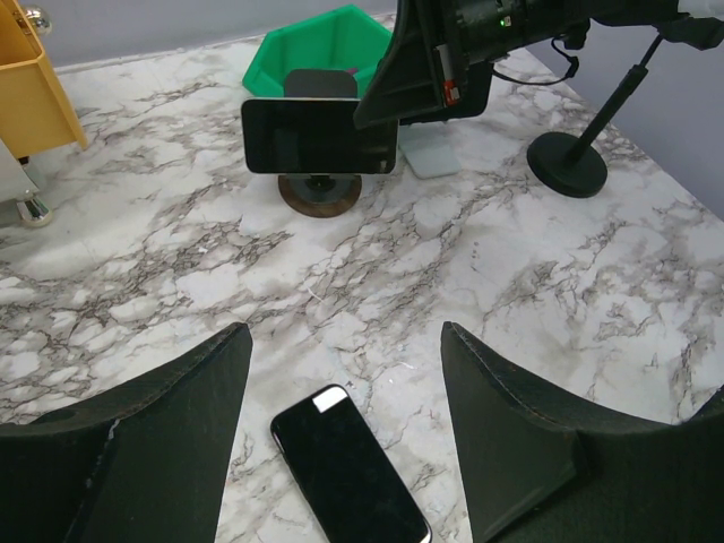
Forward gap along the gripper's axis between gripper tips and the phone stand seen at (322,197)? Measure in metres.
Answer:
0.304 m
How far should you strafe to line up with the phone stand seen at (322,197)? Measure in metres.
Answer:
Left 0.041 m
